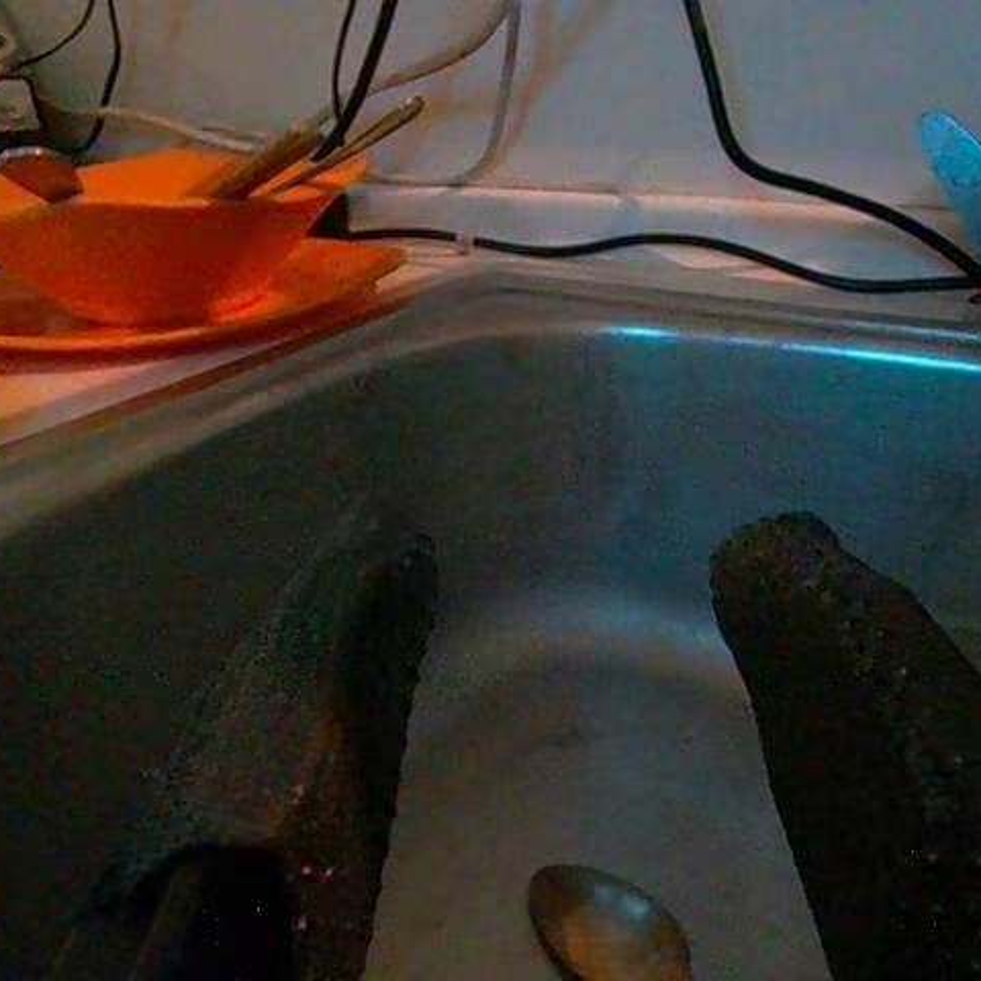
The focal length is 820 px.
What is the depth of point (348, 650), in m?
0.071
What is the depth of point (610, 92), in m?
0.421
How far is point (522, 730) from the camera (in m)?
0.367
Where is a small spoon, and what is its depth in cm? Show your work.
Location: (608, 922)
Endpoints: (530, 922), (677, 922)
Size in pixels = 677 - 530 = 147 px
Actual size ~ 5.3 cm
Distance = focal length * actual size / size in pixels = 820 * 5.3 / 147 = 29.6 cm
